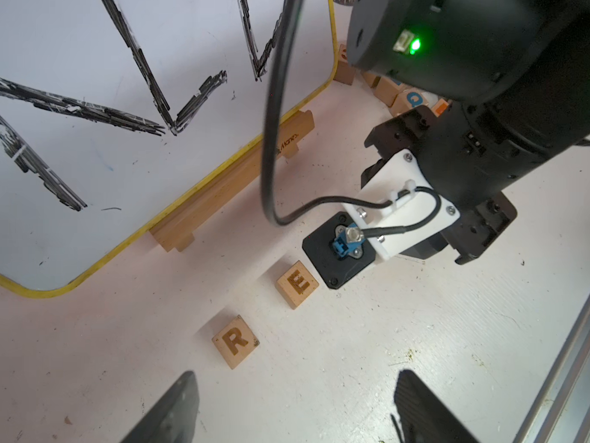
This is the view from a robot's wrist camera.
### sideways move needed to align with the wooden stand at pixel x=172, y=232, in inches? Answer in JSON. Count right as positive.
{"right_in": -4.3}

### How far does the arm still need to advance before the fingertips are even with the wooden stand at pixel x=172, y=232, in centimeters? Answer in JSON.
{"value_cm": 15.8}

